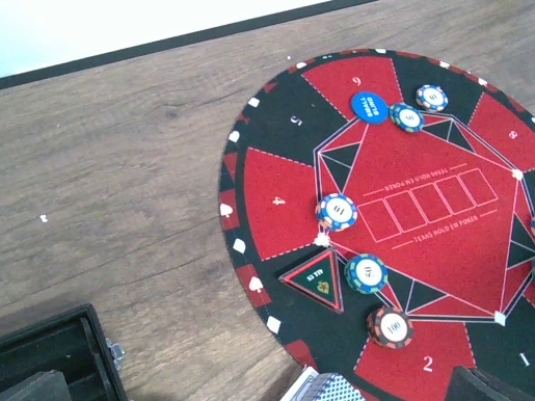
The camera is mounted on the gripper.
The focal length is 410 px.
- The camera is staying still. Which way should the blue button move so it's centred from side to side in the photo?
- Left
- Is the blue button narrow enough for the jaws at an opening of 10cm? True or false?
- True
